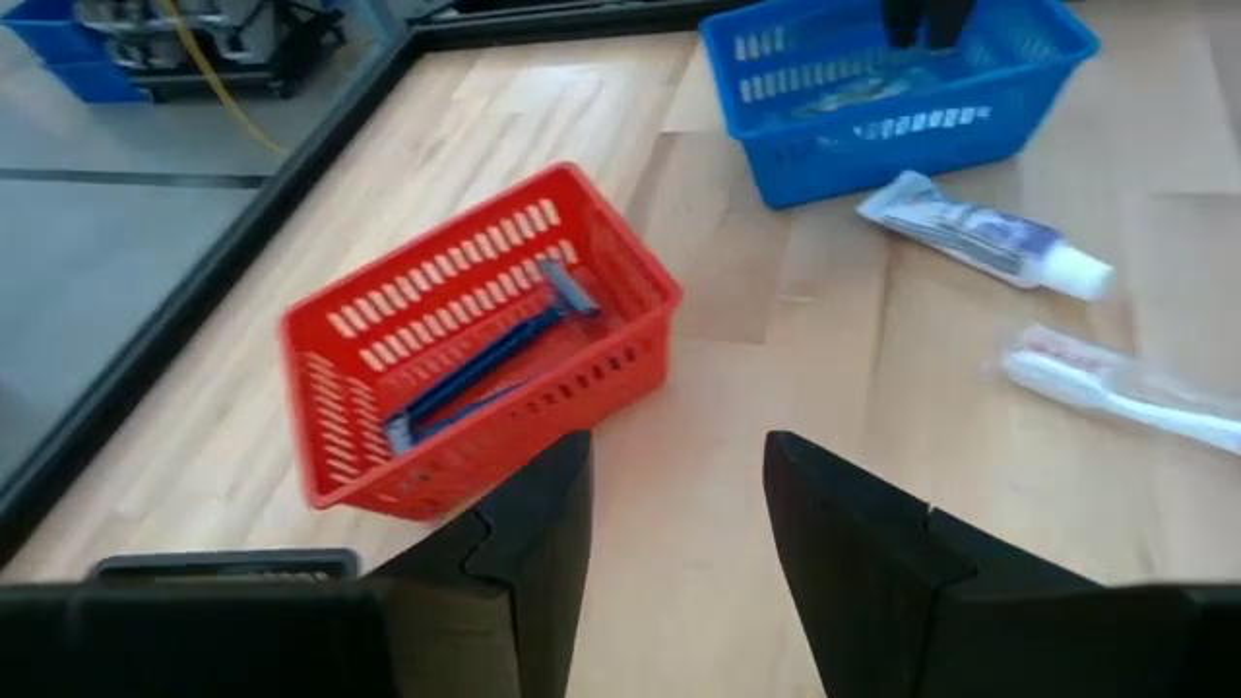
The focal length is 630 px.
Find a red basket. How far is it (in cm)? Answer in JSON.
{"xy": [476, 349], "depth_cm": 31.3}
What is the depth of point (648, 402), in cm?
27.3
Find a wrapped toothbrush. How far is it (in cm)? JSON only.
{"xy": [1123, 388], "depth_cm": 22.0}
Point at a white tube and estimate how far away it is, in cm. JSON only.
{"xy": [980, 229], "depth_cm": 26.0}
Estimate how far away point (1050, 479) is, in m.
0.214
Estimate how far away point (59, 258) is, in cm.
218.7
